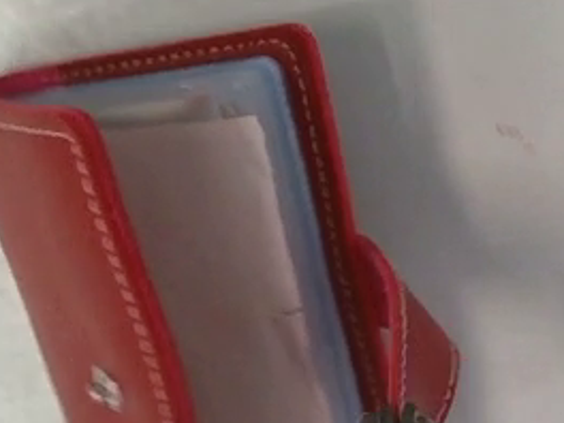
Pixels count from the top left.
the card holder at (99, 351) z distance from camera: 163 millimeters.
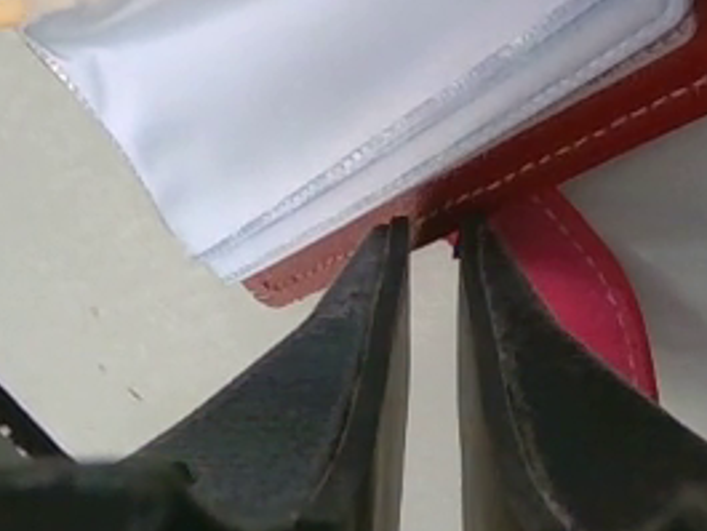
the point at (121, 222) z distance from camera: 206 millimeters.
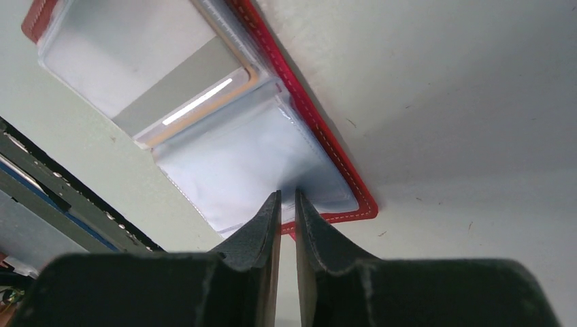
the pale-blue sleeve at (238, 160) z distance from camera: 140 millimeters.
